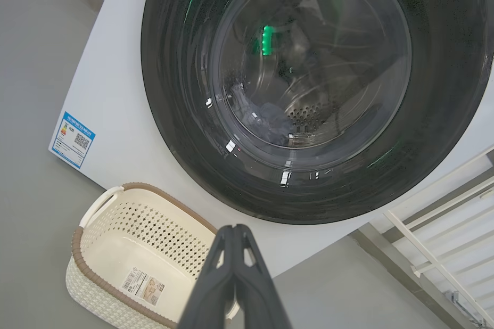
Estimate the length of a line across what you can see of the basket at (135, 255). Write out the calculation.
Actual size: about 23.8 cm
Edges: (107, 321), (163, 192)
Size in the image = sqrt((163 - 107)^2 + (321 - 192)^2) = 141 px
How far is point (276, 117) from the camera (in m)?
0.459
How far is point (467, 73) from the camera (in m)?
0.310
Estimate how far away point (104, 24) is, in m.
0.383
